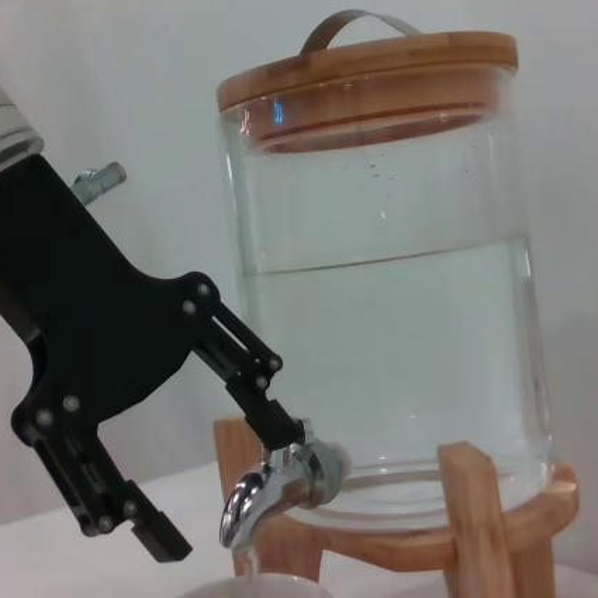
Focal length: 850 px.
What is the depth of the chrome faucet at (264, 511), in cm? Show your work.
Physical size ~ 6.6 cm
Opposite edges: (229, 549), (330, 443)
Size in the image = sqrt((330 - 229)**2 + (549 - 443)**2) = 146 px
Depth = focal length * physical size / size in the image = 850 * 6.6 / 146 = 38.4 cm
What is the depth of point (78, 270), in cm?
30.6
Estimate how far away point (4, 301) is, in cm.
30.0
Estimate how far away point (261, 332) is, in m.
0.424
